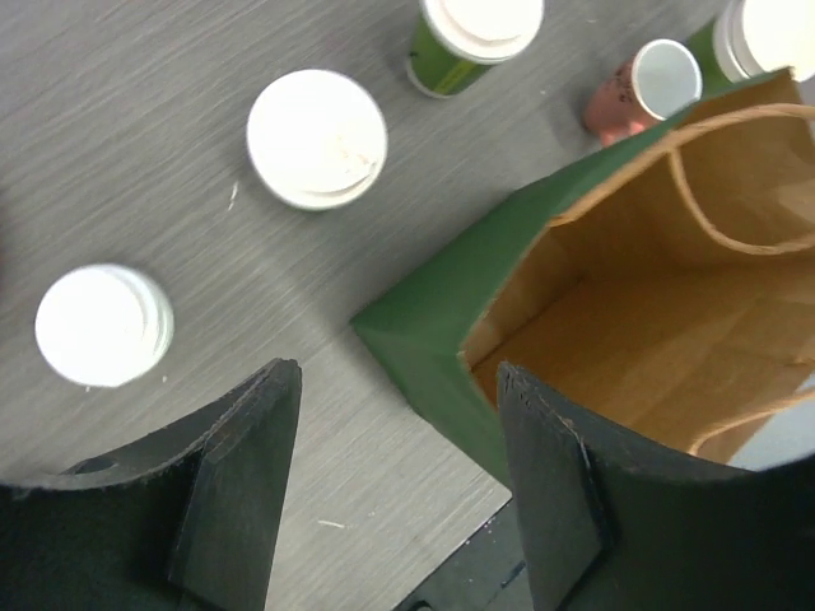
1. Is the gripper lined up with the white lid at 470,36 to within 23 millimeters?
No
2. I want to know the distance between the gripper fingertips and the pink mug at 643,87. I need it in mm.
411
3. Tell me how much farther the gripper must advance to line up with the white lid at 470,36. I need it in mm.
284
